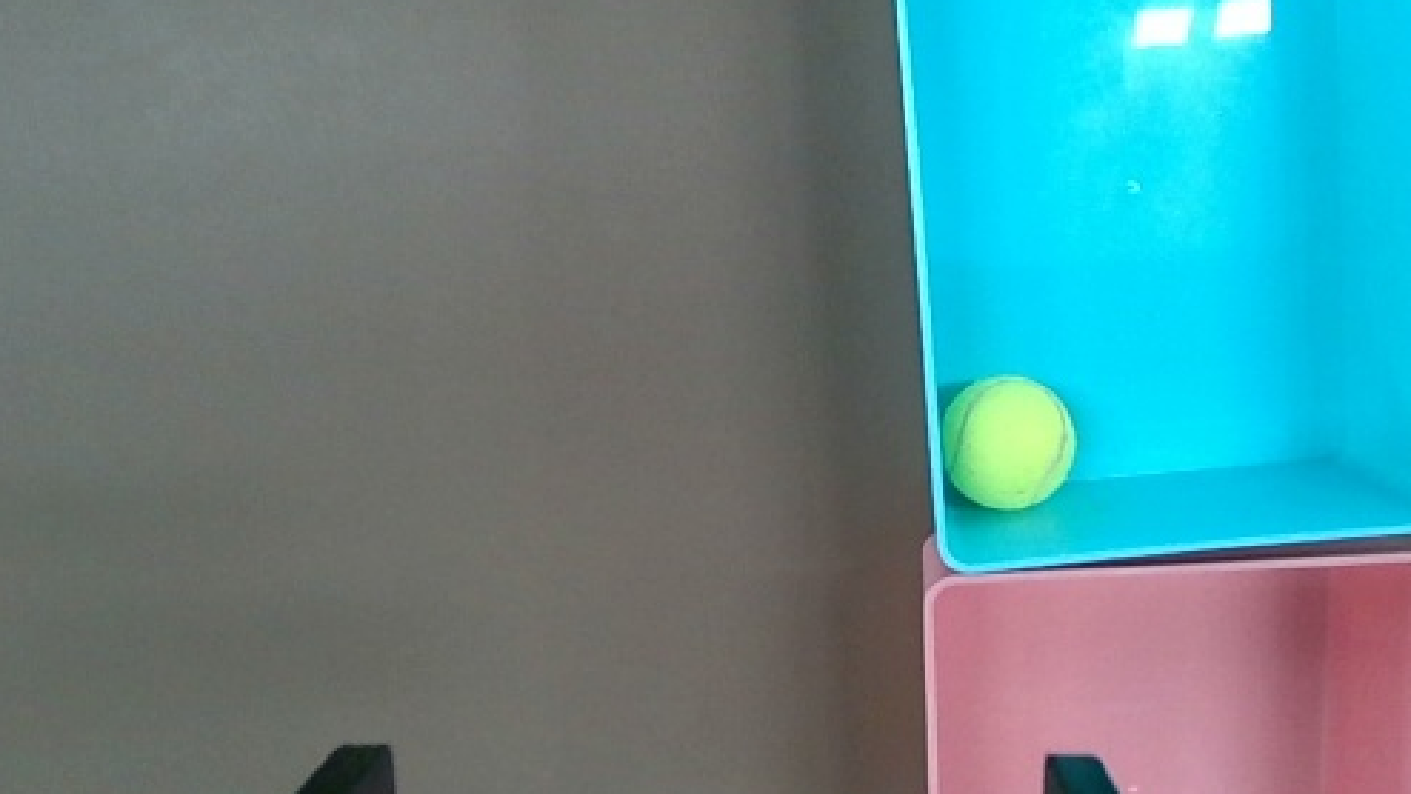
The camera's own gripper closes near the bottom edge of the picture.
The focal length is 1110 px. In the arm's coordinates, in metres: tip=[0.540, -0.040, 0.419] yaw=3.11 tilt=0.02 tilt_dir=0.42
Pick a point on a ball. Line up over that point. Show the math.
Ball: at (1009, 444)
Going straight down, the gripper lands at: (788, 392)
Error right in the image ≈ 0.108 m
Error up in the image ≈ -0.019 m
Image right, in the arm's axes = (cos(yaw), sin(yaw)) = (cos(3.11), sin(3.11)) = (-1.000, 0.032)
Image up, in the arm's axes = (-sin(yaw), cos(yaw)) = (-0.032, -1.000)
Move = error right · image right + error up · image up = 0.108 · (-1.000, 0.032) + (-0.019) · (-0.032, -1.000) = (-0.107, 0.022) m
New position = tip + move = (0.540, -0.040) + (-0.107, 0.022) = (0.433, -0.018) m
Distance to move = √((-0.107)² + 0.022²) = 0.109 m
Lined up before the move (within 0.02 m)? 0.109 ≥ 0.02, so no
